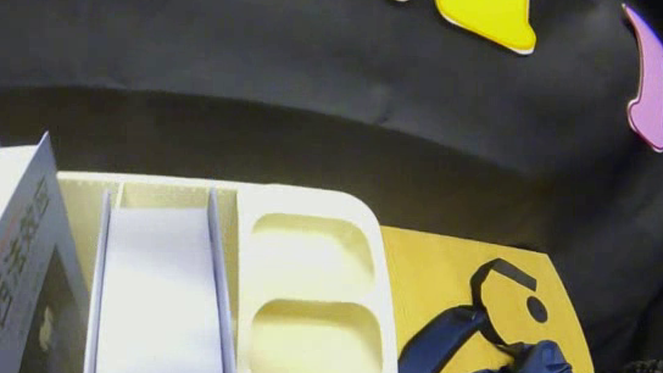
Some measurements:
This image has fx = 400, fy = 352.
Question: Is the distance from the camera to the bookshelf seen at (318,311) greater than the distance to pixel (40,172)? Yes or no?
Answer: Yes

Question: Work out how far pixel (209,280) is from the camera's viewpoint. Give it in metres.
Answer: 0.118 m

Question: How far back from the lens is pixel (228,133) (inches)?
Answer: 17.0 in

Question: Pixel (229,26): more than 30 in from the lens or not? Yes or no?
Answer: No

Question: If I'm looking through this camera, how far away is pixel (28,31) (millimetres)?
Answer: 296 mm

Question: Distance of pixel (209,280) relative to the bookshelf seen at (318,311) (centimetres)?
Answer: 12.5 cm

